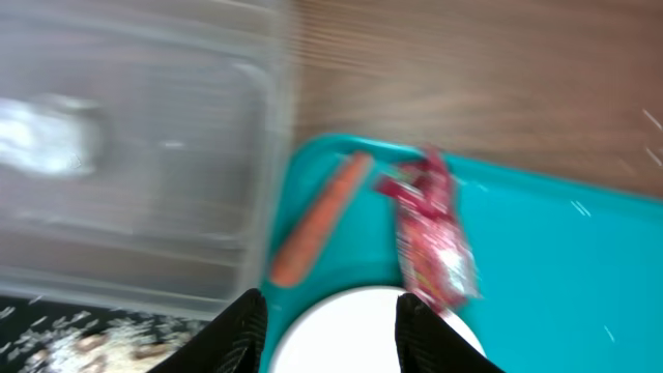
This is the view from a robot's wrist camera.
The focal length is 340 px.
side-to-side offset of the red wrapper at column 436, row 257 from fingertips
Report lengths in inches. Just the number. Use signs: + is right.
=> 3
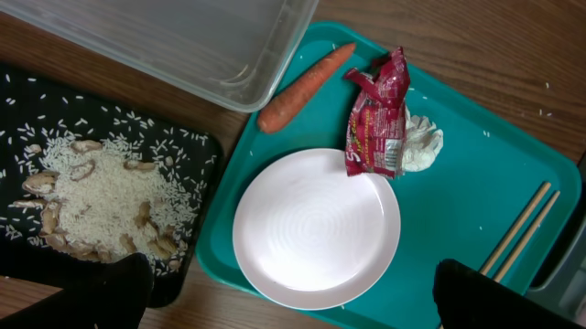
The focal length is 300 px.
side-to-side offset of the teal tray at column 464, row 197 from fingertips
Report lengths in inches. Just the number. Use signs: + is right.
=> 8
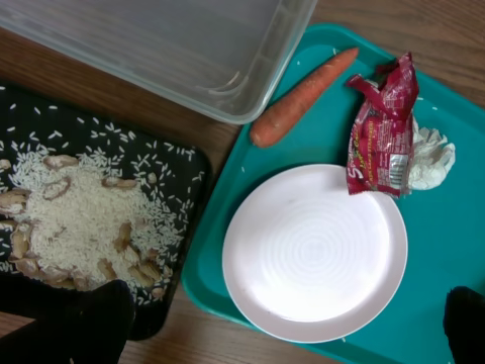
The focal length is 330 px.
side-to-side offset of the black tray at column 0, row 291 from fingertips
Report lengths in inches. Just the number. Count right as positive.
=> -10
